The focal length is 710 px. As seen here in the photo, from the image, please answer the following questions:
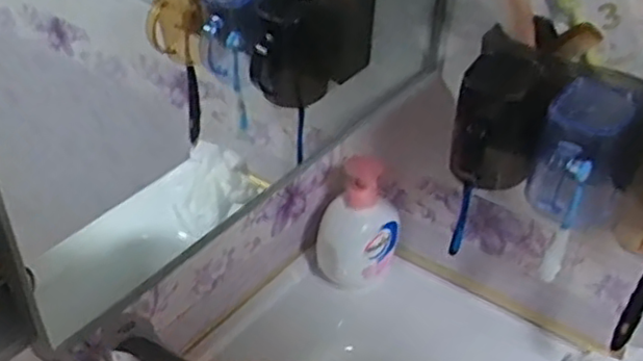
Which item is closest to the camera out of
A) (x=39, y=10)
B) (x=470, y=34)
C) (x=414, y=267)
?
(x=470, y=34)

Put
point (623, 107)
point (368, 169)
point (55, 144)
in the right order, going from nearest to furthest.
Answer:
point (623, 107)
point (368, 169)
point (55, 144)

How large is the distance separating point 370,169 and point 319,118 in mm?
125

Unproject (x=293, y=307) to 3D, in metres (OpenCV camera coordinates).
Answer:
(-0.033, 0.148, 0.820)

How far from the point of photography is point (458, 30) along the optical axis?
75.6cm

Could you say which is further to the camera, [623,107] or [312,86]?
[312,86]

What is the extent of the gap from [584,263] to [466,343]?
0.496ft

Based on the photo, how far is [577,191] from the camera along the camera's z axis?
23.42 inches

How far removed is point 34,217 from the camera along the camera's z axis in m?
1.531

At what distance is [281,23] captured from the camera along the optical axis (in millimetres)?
726

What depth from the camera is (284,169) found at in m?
1.045

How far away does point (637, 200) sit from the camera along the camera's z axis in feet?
1.937

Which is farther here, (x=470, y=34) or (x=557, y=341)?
(x=557, y=341)

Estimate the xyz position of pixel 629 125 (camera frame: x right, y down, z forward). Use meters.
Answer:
(0.237, -0.042, 0.575)

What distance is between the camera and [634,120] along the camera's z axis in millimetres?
576

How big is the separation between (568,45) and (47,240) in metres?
1.278

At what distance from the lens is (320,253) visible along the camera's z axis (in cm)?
86.3

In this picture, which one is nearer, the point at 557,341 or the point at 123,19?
the point at 557,341

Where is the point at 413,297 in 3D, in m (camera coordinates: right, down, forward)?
(0.109, 0.140, 0.853)

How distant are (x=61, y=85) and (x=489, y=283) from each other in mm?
869

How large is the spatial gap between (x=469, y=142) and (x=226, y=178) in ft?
1.634

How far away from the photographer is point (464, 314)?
0.846 meters

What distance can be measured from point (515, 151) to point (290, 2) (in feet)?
0.883
